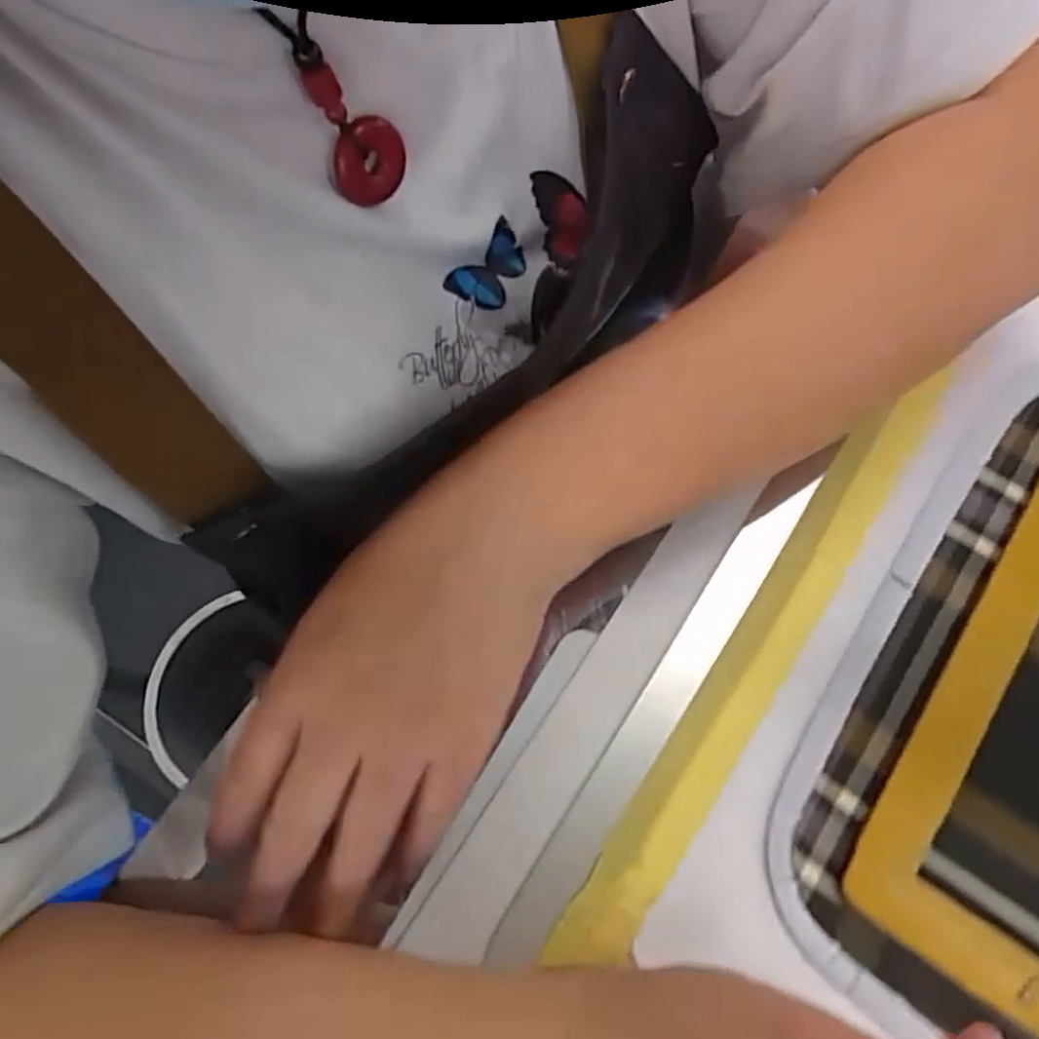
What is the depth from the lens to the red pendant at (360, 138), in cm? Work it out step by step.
Edges: (313, 41), (365, 208)
True size across the line of sight: about 5.0 cm
Size in pixels = sqrt((365 - 313)^2 + (208 - 41)^2) = 175 px
Focal length: about 690 px
Depth = focal length * true size / size in pixels = 690 * 5.0 / 175 = 19.7 cm
